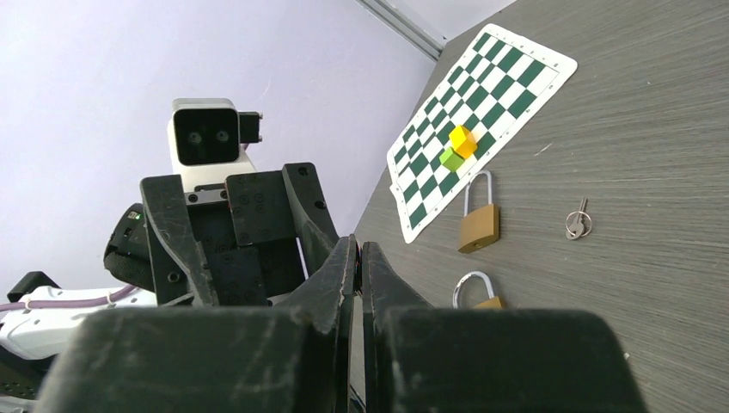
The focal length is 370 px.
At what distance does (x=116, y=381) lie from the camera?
0.031 meters

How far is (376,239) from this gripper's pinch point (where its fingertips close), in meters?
0.542

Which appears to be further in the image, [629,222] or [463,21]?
[463,21]

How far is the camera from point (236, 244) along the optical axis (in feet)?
0.808

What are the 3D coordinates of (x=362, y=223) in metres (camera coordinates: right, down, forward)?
(-0.009, 0.032, 0.784)

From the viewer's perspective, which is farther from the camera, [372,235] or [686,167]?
[372,235]

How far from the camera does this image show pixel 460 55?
29.67 inches

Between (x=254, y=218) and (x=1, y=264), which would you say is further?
(x=1, y=264)

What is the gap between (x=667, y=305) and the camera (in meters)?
0.253

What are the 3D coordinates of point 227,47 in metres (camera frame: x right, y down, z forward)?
(-0.279, -0.321, 0.741)

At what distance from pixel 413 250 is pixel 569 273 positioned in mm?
259

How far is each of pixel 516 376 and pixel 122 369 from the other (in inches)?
1.31

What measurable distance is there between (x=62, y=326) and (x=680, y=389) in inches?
20.21

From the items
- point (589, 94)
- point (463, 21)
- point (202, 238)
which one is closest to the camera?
point (202, 238)

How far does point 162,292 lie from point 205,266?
1.95 inches

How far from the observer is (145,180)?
21.7 centimetres

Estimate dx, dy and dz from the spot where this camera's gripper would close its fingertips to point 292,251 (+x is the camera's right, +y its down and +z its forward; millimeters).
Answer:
(-48, 13, 109)

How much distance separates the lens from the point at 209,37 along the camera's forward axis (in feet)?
2.383

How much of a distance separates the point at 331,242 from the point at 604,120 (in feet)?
1.069

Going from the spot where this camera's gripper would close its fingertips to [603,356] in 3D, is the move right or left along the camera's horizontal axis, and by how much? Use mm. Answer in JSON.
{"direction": "right", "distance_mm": 24}

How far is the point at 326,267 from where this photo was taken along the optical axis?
0.367ft

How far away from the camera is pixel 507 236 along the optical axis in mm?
412

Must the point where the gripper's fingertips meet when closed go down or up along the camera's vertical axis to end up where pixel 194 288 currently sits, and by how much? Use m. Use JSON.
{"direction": "down", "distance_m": 0.019}

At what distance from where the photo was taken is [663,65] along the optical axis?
341 millimetres

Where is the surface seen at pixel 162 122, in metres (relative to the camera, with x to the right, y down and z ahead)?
(-0.391, -0.163, 0.706)

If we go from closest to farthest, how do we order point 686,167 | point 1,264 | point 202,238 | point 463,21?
point 202,238, point 686,167, point 1,264, point 463,21

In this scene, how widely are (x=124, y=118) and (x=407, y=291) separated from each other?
77.0 centimetres
